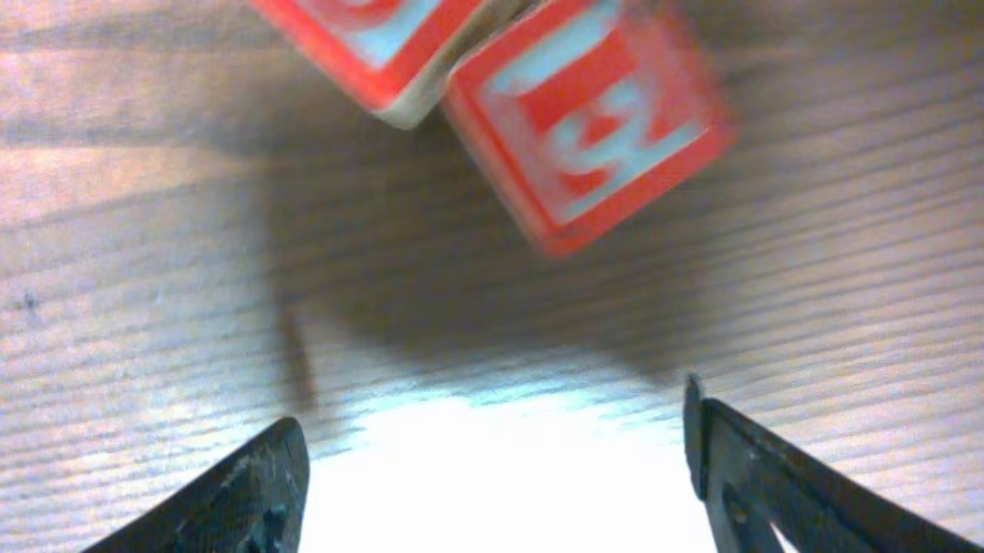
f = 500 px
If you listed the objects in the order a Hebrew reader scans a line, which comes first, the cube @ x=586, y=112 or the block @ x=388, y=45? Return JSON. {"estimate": "the cube"}
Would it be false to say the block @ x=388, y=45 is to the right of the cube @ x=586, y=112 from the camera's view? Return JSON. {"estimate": "yes"}
